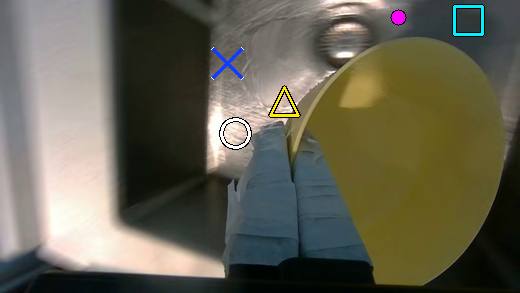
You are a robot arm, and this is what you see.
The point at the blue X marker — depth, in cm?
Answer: 49.3 centimetres
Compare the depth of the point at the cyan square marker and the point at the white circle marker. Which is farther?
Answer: The point at the white circle marker
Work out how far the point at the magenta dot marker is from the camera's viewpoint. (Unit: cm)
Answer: 39.0 centimetres
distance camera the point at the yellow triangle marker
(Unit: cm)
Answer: 47.4 centimetres
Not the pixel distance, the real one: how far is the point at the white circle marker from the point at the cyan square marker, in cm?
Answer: 40.2 centimetres
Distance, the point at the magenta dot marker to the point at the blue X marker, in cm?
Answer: 29.4 centimetres
